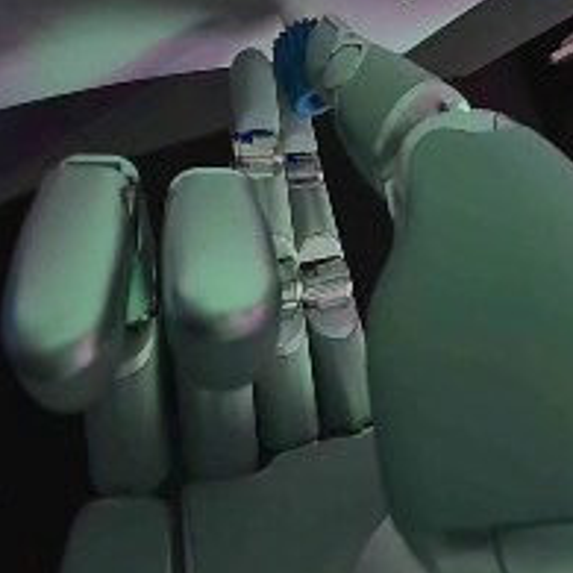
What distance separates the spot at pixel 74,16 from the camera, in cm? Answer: 8.0 centimetres
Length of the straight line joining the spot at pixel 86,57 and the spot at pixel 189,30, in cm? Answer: 3.3 centimetres
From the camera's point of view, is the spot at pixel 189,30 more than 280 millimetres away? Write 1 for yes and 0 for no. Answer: 0
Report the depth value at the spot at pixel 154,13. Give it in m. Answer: 0.096 metres
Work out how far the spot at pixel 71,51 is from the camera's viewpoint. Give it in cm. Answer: 9.3 centimetres
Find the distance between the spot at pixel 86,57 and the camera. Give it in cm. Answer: 9.9 centimetres
